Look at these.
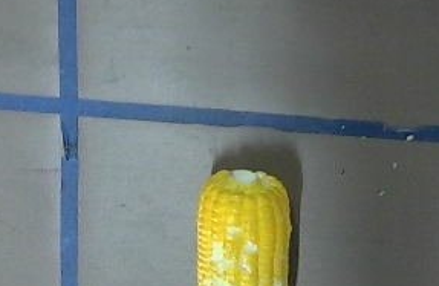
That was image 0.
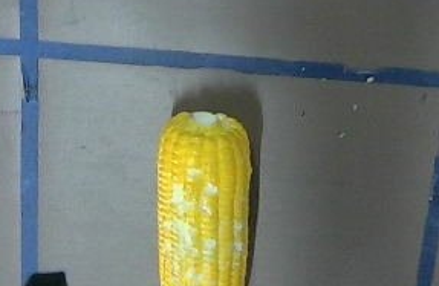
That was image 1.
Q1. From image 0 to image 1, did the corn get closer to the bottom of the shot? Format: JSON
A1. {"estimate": "no"}

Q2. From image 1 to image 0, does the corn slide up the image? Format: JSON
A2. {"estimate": "no"}

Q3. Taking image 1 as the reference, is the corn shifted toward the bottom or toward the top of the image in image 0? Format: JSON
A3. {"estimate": "toward the bottom"}

